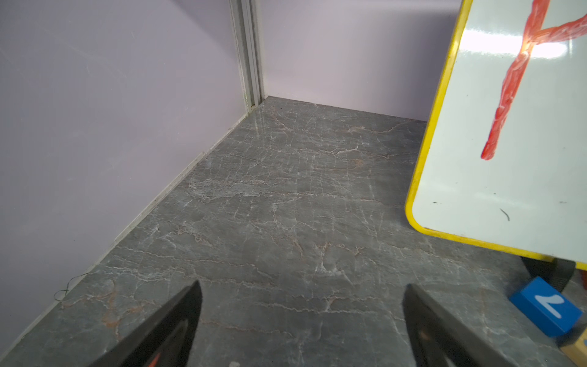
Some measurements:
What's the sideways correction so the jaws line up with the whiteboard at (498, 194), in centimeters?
Around 17.6 cm right.
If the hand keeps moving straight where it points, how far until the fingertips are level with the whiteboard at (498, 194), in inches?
3.6 in more.
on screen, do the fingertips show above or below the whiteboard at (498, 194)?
In the camera image, the fingertips are below the whiteboard at (498, 194).
